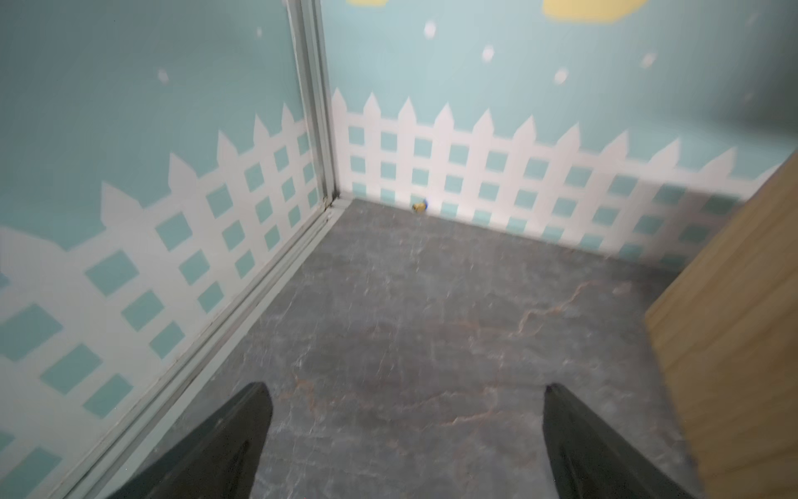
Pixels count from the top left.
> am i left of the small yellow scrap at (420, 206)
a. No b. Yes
b
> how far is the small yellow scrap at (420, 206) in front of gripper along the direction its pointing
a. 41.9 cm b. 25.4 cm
a
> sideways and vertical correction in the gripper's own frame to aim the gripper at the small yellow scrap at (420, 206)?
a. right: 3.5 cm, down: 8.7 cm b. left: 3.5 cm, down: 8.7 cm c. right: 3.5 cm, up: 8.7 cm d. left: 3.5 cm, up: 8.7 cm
a
